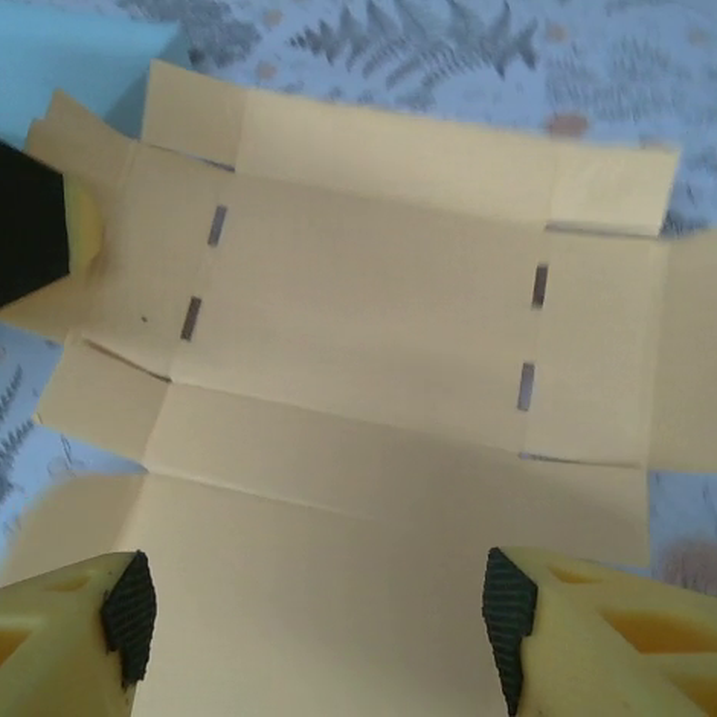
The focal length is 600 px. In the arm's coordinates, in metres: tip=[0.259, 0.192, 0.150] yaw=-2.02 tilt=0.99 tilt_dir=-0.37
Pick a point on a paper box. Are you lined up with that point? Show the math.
Paper box: at (388, 347)
Where the gripper would land if lowered vertically: (362, 652)
Offset right in the image ≈ 0.018 m
Offset up in the image ≈ 0.115 m
Image right, in the arm's axes = (cos(yaw), sin(yaw)) = (cos(-2.02), sin(-2.02)) = (-0.434, -0.901)
Image up, in the arm's axes = (-sin(yaw), cos(yaw)) = (0.901, -0.434)
Move = offset right * image right + offset up * image up = 0.018 * (-0.434, -0.901) + 0.115 * (0.901, -0.434) = (0.096, -0.066) m
Target = tip + move = (0.259, 0.192) + (0.096, -0.066) = (0.355, 0.126) m
Distance to move = sqrt(0.096^2 + (-0.066)^2) = 0.116 m
Lined up (within 0.02 m)? 0.116 >= 0.02, so no
